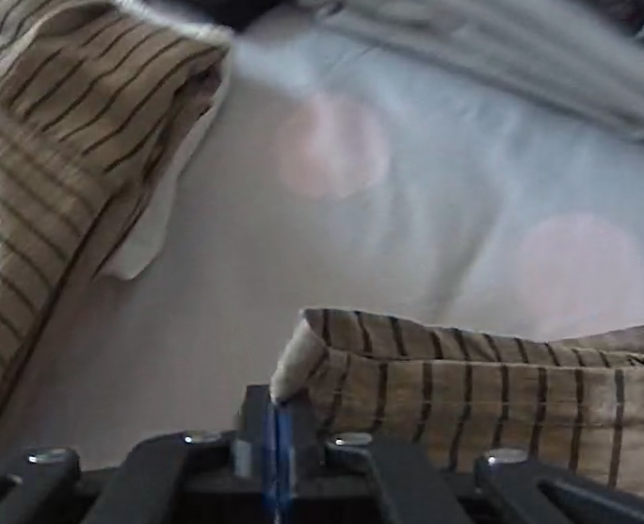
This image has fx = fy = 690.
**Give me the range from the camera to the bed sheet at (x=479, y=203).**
Approximately 34.4 centimeters

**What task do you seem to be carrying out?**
I seem to be handling a piece of striped fabric, perhaps to fold or straighten it.

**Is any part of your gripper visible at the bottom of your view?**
Yes, it is.

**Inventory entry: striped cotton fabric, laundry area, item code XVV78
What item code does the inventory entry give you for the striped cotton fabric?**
XVV78

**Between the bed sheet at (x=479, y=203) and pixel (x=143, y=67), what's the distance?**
Approximately 17.4 centimeters

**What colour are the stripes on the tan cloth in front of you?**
Dark brown or black

